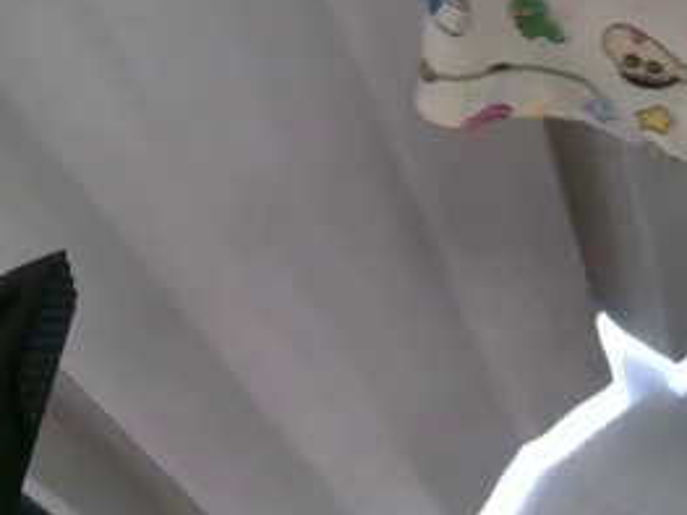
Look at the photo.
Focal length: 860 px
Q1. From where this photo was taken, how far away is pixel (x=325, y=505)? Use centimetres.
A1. approx. 106.3 cm

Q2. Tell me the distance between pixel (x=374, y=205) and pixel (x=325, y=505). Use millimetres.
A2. approx. 415 mm

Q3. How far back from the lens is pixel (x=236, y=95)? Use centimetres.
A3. approx. 75.0 cm

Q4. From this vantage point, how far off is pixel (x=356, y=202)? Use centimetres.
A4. approx. 87.1 cm

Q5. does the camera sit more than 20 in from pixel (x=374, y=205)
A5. yep

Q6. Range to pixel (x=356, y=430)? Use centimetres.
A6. approx. 102.0 cm

